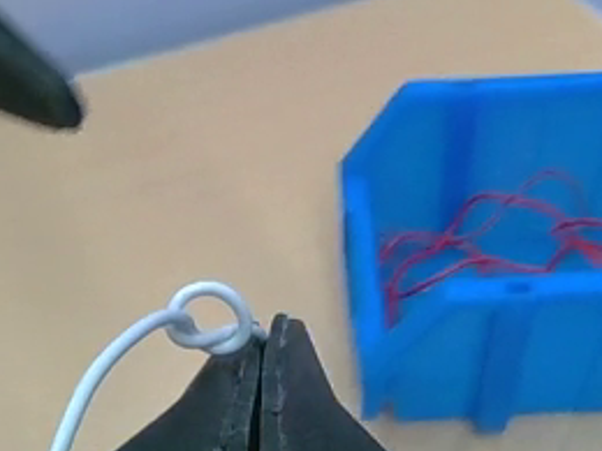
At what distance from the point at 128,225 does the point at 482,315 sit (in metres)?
0.264

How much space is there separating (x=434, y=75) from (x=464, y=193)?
0.579 ft

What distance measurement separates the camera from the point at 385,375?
419 mm

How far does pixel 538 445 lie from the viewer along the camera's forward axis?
0.450m

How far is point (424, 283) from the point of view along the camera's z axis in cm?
52.5

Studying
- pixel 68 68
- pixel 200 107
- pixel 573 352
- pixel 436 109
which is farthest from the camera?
pixel 68 68

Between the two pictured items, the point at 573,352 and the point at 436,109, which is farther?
the point at 436,109

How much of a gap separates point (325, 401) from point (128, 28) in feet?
2.189

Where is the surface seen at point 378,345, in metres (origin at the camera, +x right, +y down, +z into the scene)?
(0.035, 0.055, 0.416)

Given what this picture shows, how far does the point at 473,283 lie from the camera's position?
379mm

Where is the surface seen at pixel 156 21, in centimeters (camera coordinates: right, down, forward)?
(-11.7, -16.5, 74.0)

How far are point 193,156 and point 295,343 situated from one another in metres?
0.496

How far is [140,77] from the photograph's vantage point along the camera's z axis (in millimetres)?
684

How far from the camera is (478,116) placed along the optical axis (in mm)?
484

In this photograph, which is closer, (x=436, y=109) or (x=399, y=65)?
(x=436, y=109)

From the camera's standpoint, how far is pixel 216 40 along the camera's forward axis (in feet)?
2.350

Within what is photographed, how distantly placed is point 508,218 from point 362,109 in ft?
0.513

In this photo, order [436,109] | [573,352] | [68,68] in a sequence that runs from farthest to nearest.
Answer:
[68,68] > [436,109] > [573,352]

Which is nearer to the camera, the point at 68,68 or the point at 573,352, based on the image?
the point at 573,352

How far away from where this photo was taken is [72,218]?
578 mm

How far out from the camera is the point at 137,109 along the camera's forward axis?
0.656m

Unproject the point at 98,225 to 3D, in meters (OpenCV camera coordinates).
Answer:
(-0.127, 0.000, 0.574)

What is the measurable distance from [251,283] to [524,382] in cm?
17.2
